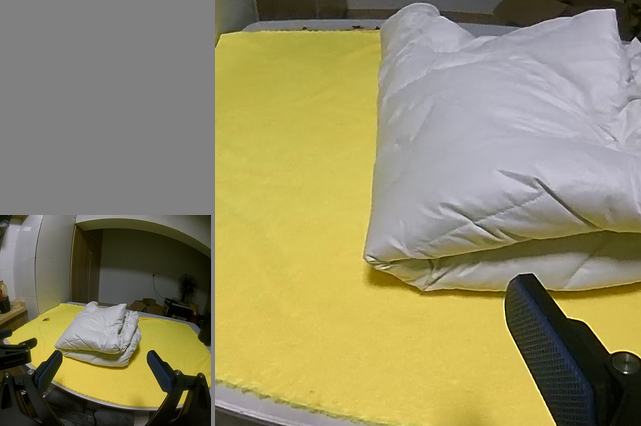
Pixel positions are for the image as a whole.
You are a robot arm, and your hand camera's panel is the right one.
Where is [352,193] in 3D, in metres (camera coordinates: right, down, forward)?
(-0.082, -0.021, 0.447)

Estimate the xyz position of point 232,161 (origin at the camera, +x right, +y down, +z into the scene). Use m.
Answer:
(-0.241, -0.061, 0.473)

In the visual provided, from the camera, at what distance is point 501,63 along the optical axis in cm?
40.1

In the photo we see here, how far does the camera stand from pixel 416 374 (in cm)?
31.3

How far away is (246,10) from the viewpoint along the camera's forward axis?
2.920 ft

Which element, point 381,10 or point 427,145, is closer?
point 427,145

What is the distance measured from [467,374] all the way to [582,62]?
302 millimetres

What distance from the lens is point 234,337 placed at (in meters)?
0.311

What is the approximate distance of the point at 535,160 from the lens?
12.31 inches

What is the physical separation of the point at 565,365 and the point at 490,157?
24.4cm

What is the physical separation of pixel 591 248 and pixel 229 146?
44.3 cm

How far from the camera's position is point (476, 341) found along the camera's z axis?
339mm

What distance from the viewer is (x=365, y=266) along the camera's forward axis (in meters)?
0.383

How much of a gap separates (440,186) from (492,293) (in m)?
0.115

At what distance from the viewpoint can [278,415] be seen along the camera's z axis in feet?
0.910

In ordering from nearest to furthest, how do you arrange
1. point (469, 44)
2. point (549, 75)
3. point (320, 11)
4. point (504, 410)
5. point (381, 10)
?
point (504, 410) → point (549, 75) → point (469, 44) → point (320, 11) → point (381, 10)

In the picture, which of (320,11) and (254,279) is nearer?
(254,279)

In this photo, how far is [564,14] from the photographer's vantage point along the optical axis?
4.609 feet

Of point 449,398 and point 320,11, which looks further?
point 320,11

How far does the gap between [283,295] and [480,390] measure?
18.7 centimetres

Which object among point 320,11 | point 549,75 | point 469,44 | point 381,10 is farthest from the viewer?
point 381,10

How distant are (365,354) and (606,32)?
393 mm

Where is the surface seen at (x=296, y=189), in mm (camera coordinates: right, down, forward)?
(-144, -24, 444)
